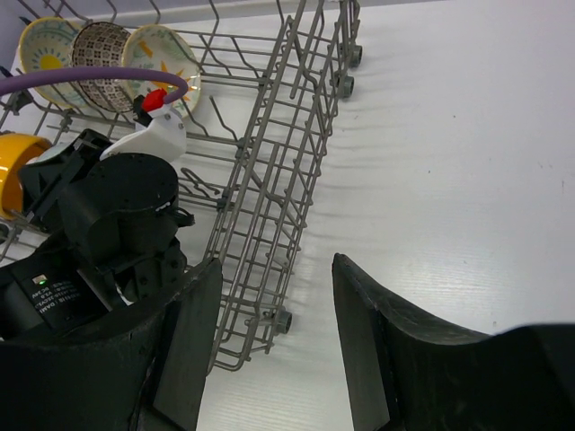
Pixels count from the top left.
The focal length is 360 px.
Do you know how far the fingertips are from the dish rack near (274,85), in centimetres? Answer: 15.7 cm
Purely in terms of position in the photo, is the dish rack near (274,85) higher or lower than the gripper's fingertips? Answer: higher
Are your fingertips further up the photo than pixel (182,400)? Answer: yes
